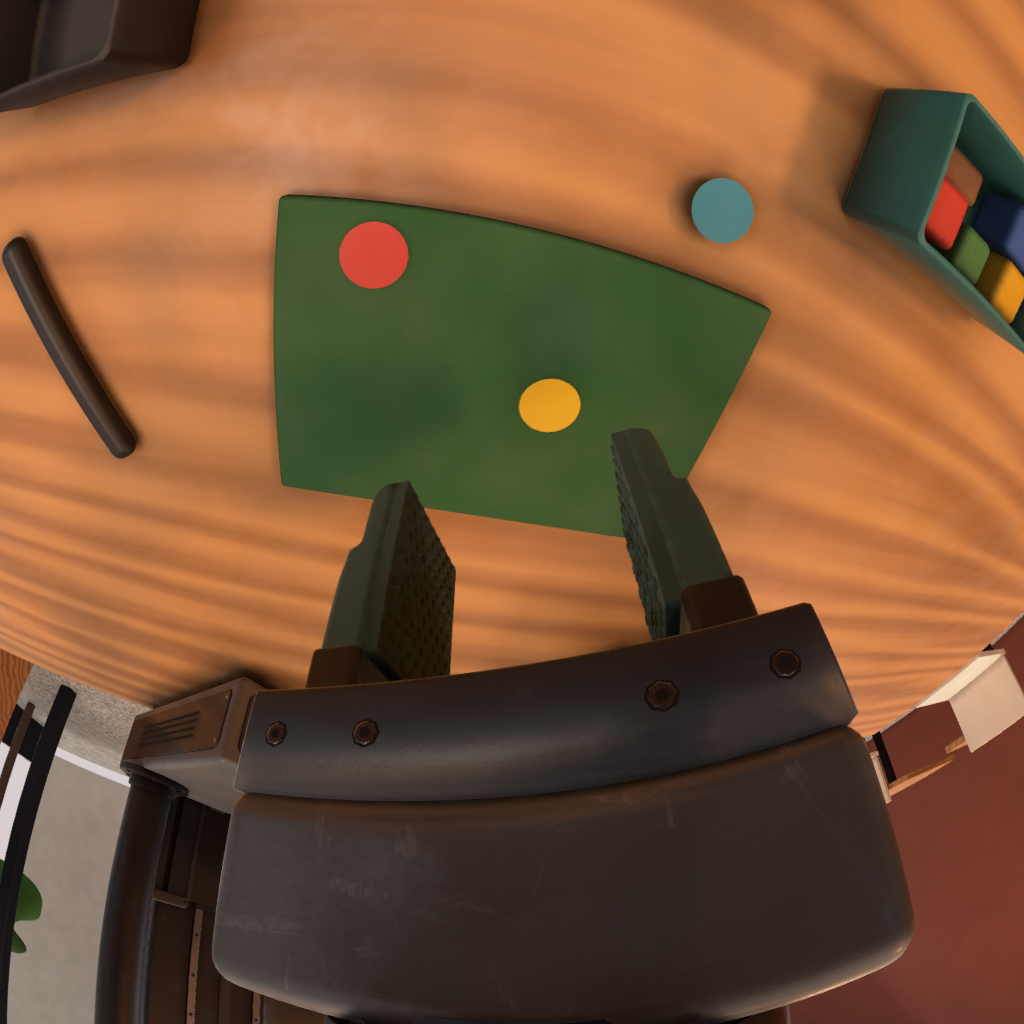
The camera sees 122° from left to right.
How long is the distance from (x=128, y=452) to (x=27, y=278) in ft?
0.366

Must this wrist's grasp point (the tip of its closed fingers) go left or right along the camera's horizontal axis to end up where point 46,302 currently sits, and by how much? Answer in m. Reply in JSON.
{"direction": "left", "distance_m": 0.228}

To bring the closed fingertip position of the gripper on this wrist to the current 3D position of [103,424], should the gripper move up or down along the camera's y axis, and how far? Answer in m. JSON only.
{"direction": "up", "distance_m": 0.044}

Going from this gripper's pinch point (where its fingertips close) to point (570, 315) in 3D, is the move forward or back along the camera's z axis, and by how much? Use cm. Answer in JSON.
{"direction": "forward", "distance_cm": 4.1}

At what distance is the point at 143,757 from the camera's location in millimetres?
365

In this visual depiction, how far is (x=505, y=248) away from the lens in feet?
0.505

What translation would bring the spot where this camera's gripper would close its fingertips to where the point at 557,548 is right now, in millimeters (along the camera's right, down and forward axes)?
(22, 21, 139)

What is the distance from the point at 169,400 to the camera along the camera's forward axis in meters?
0.192

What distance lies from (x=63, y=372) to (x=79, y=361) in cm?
1.1

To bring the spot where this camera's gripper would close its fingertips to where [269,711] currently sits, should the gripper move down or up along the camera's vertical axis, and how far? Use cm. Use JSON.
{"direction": "down", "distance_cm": 3.5}

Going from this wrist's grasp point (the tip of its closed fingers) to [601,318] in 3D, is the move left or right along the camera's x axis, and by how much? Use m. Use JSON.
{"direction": "right", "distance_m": 0.031}

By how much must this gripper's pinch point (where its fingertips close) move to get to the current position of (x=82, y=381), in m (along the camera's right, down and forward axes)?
(-0.218, -0.065, 0.034)

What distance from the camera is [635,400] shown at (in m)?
0.198

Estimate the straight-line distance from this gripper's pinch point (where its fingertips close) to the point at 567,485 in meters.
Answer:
0.101

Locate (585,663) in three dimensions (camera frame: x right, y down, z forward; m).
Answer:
(0.010, 0.021, 0.065)

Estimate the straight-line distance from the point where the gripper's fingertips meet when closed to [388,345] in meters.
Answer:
0.095

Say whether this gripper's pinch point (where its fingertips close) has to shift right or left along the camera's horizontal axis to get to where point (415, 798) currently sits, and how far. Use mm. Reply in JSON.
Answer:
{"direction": "left", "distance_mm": 16}

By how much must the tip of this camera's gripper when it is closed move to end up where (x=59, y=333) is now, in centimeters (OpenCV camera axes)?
(-22.4, -8.6, 1.6)

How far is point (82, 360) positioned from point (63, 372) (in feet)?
0.041

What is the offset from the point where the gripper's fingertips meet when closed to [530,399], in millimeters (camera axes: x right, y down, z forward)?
(4, -46, 65)
